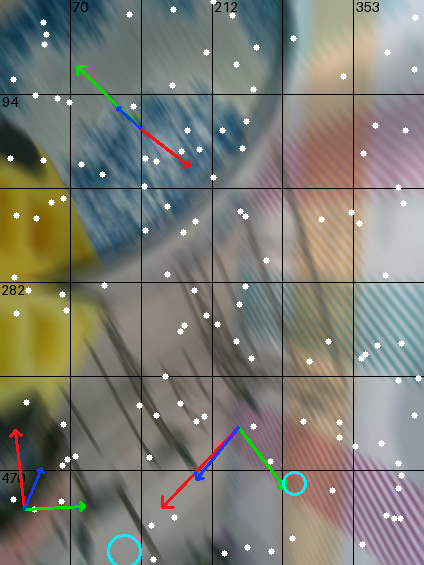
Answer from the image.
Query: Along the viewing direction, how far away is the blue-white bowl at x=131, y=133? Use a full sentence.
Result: The depth of the blue-white bowl at x=131, y=133 is 14.3 cm.
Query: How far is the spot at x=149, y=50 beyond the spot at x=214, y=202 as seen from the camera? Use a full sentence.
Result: The depth offset of the spot at x=149, y=50 relative to the spot at x=214, y=202 is 5.5 cm.
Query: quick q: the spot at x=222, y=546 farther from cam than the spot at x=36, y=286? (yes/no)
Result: yes
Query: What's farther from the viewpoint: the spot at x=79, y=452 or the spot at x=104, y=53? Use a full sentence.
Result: Looking at the spot at x=79, y=452 and the spot at x=104, y=53, the one further back is the spot at x=79, y=452.
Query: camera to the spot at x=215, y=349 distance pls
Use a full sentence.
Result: Seen from the camera, the spot at x=215, y=349 lies at a depth of 41.9 cm.
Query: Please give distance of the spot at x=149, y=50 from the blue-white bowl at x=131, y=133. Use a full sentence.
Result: The Euclidean distance from the spot at x=149, y=50 to the blue-white bowl at x=131, y=133 measures 3.1 cm.
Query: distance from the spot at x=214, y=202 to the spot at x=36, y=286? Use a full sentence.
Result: The distance from the spot at x=214, y=202 to the spot at x=36, y=286 is 3.9 cm.
